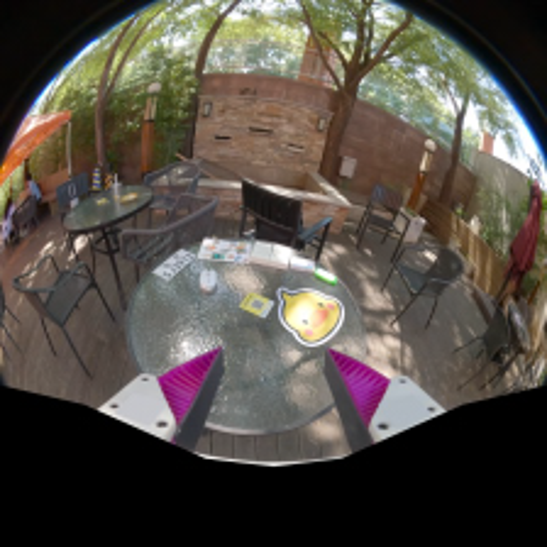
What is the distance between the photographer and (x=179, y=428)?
0.065m

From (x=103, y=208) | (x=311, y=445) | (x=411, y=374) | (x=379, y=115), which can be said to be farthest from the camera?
(x=379, y=115)

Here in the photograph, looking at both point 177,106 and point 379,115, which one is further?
point 379,115

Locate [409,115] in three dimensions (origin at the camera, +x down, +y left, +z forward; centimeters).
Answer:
(-374.7, -323.0, 315.0)

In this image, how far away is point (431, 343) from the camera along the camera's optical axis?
1.549 metres

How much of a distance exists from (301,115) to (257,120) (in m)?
0.855

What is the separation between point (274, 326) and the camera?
0.620 meters

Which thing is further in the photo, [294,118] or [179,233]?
[294,118]

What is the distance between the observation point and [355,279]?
7.018 feet

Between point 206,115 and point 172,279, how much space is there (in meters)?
4.004

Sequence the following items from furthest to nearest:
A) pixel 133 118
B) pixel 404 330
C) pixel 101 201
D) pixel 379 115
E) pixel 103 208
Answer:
pixel 379 115
pixel 133 118
pixel 404 330
pixel 101 201
pixel 103 208

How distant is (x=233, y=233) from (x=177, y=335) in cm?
200.6

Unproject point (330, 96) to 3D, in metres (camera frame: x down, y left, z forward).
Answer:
(-3.568, -1.154, 3.058)

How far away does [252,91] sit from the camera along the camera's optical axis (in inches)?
117.86

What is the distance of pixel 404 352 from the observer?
4.744 feet

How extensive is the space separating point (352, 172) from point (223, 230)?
11.285ft

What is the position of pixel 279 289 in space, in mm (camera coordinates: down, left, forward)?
(58, -20, 746)

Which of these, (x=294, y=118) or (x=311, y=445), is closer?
(x=311, y=445)

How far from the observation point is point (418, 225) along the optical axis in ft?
10.260

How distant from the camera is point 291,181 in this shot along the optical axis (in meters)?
4.176

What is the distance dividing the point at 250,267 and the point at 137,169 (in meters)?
4.518

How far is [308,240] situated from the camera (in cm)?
166.2

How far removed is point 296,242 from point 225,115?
341.3 centimetres
